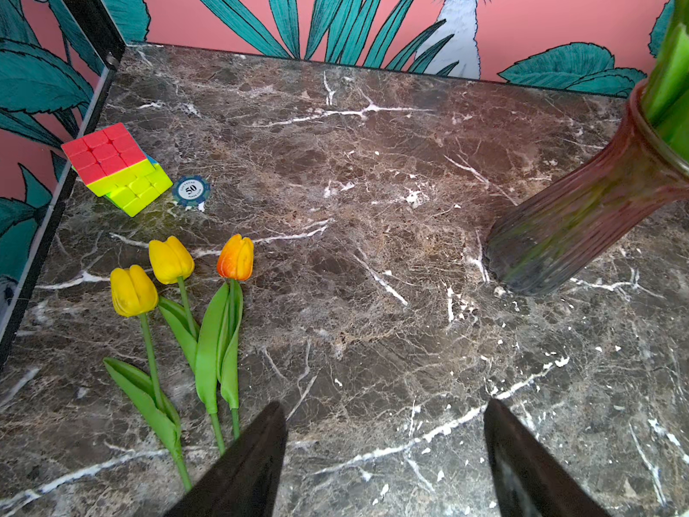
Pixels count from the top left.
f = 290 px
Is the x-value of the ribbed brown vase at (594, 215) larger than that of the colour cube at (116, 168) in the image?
yes

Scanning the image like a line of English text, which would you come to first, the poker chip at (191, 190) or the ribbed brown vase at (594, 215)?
the poker chip

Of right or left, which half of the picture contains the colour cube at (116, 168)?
left

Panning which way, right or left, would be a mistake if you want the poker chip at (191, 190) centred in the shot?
right

